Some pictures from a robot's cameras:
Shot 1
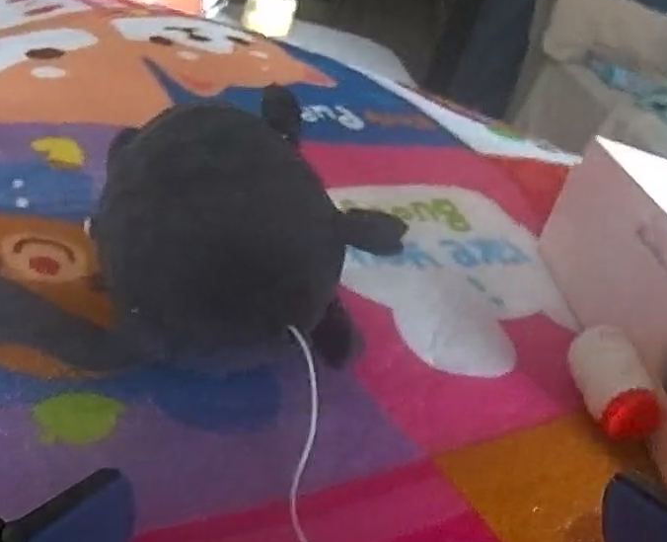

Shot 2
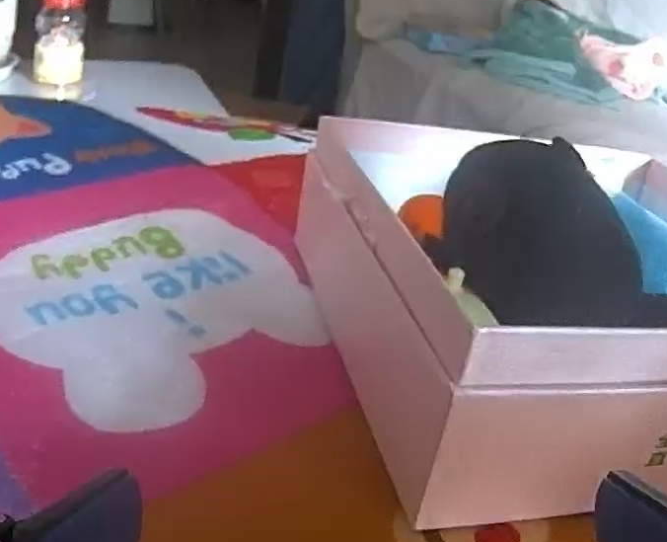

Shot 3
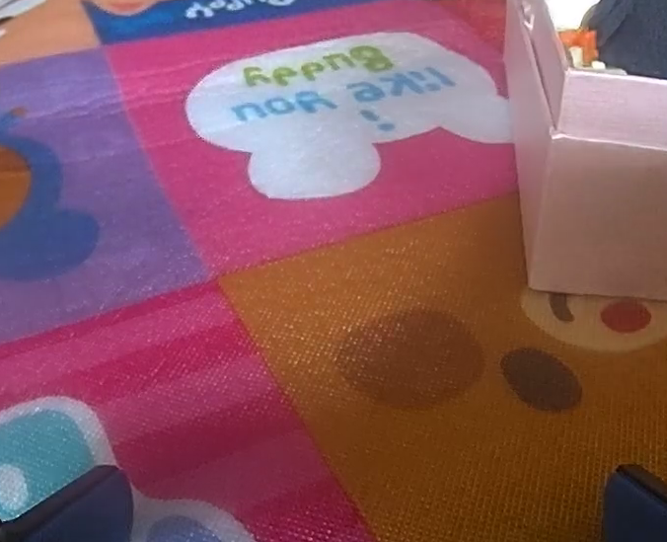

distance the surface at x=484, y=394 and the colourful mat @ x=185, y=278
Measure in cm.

9.5 centimeters

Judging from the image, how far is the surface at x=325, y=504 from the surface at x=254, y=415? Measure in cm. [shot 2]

4.6 centimeters

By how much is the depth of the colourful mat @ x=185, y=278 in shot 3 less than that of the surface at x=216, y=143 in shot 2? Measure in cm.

23.8 centimeters

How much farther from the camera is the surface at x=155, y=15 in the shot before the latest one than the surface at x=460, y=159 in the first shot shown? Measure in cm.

346.5 centimeters

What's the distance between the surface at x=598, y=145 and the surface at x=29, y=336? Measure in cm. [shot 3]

16.2 centimeters

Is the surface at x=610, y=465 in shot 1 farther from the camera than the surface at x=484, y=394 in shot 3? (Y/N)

Y

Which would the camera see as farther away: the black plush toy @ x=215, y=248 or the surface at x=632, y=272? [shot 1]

The surface at x=632, y=272

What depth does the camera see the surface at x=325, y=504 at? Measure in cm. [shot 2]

20.7 centimeters

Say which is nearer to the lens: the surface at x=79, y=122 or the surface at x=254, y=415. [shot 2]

The surface at x=254, y=415

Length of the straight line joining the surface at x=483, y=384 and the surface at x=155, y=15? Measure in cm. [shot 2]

412.6 centimeters

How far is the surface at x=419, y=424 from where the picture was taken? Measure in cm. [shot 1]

22.7 centimeters

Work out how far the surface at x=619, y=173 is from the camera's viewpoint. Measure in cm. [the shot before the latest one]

37.1 centimeters

